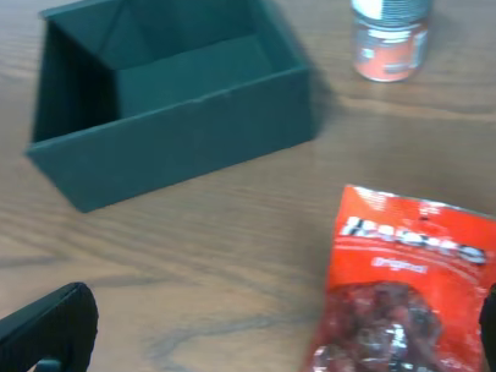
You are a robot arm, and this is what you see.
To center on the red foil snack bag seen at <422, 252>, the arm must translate right.
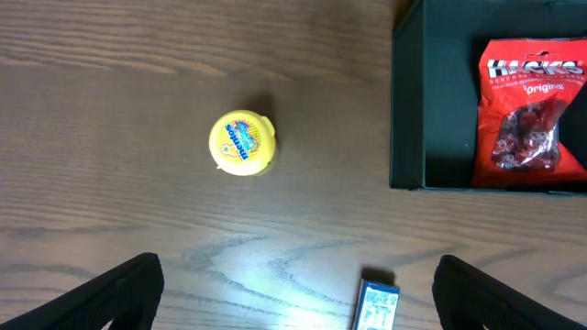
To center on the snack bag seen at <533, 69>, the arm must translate right.
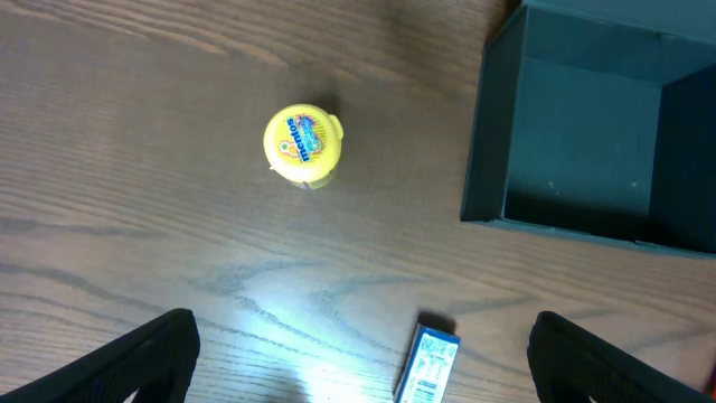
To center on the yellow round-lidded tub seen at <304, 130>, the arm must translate left.
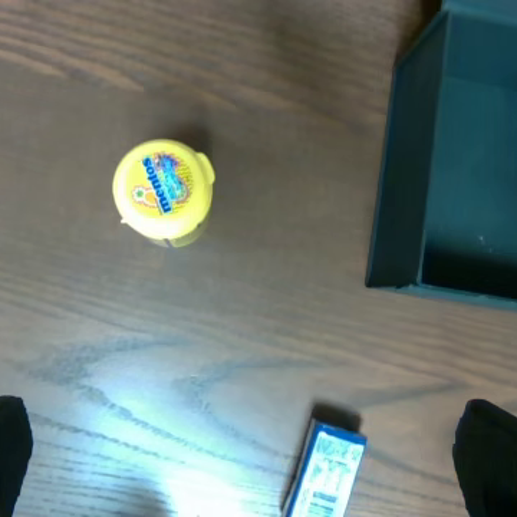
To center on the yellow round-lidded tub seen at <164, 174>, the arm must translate left.
